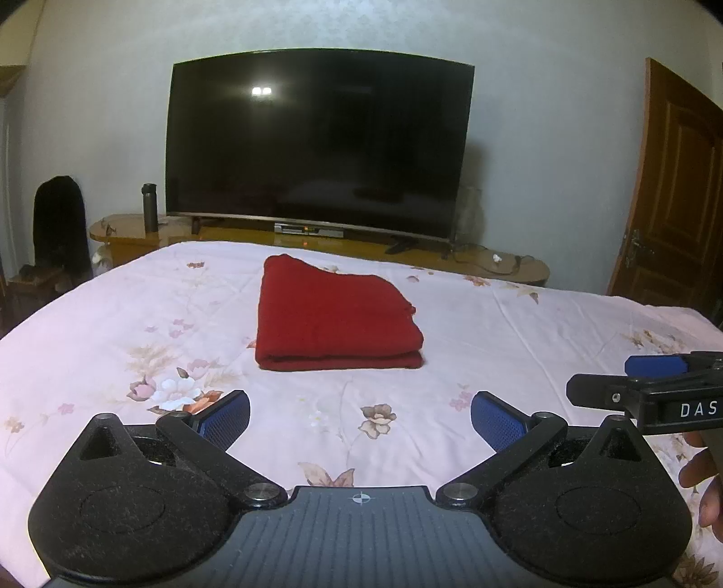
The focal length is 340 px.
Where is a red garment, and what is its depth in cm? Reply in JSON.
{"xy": [320, 319], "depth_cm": 51.6}
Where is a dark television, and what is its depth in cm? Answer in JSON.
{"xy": [340, 137], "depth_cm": 108.8}
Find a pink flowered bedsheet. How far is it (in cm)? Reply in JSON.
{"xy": [159, 335], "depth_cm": 48.7}
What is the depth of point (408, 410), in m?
0.416
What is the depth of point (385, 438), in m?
0.371
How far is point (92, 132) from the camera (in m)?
1.337
